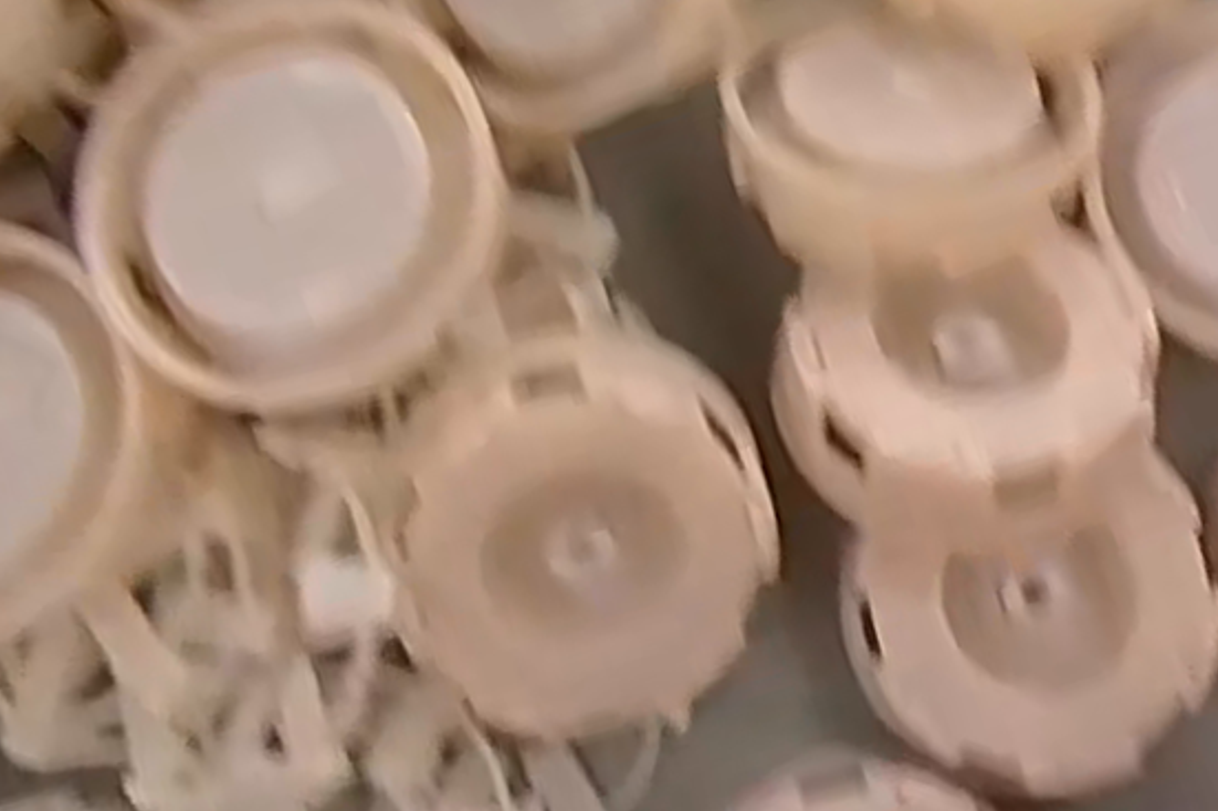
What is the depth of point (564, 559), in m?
0.241
